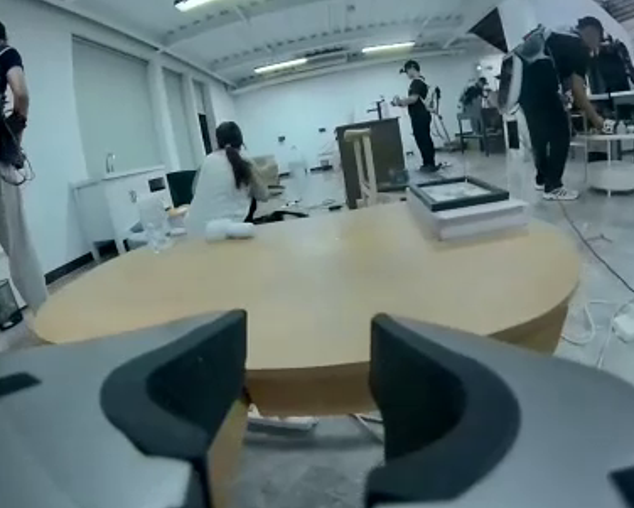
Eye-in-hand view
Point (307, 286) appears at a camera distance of 0.37 metres.
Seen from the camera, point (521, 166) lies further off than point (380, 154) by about 0.95 metres.
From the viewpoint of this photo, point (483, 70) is 3.95 metres away.
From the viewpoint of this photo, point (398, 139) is 1.64 metres away.
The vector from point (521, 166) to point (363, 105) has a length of 3.03 metres.
